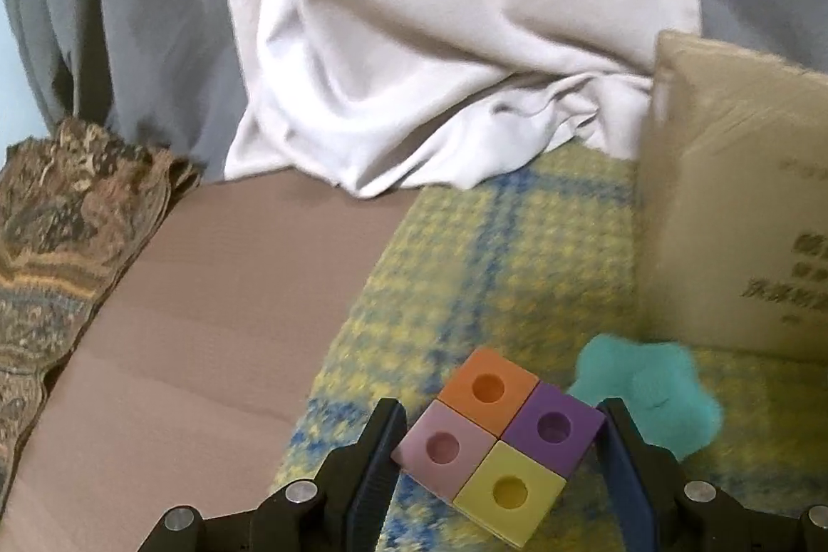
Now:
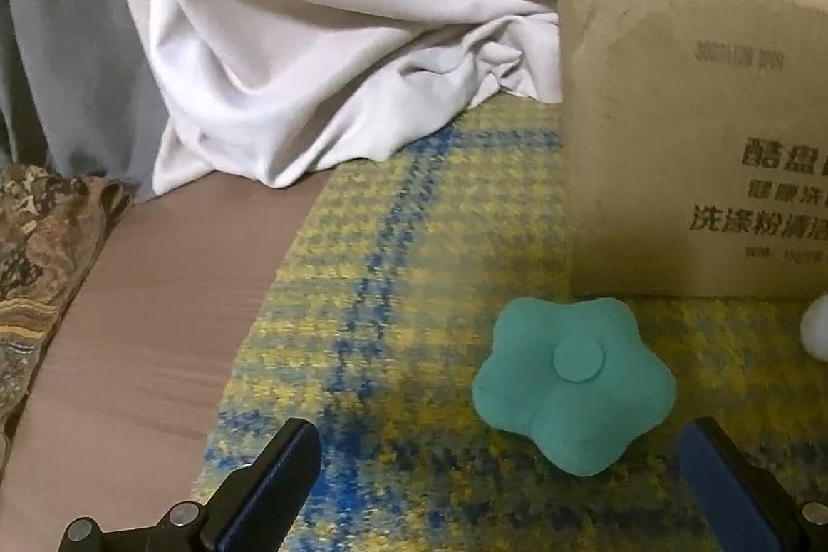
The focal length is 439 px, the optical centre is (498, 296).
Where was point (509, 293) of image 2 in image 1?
[587, 328]
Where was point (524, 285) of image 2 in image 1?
[598, 323]
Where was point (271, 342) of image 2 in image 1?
[365, 343]
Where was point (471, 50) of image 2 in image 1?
[554, 98]
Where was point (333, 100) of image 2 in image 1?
[428, 125]
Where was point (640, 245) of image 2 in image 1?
[702, 303]
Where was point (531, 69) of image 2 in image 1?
[604, 124]
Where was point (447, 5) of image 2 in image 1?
[539, 54]
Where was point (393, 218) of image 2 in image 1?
[481, 246]
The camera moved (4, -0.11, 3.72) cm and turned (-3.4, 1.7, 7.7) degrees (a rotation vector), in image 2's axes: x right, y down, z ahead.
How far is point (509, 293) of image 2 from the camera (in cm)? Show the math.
Same point in image 1: (587, 328)
Lens distortion: small
With the camera's turn undone = (587, 328) rotated by (3.4, -1.7, -7.7) degrees = (575, 291)
Parallax in x = 575 − 509 = 66 px
Pixels from centre = 575 − 498 = 77 px
Depth = (focal length × move right − pixels from centre × move ahead) / parallax = (439 × 4 − 77 × 3.72) / 66 = (1756 − 286.44) / 66 = 1469.56 / 66 = 22.3 cm
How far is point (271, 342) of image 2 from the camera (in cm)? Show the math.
Same point in image 1: (365, 343)
Lens distortion: too large to triangulate
Depth by eye ≈ 21.7 cm
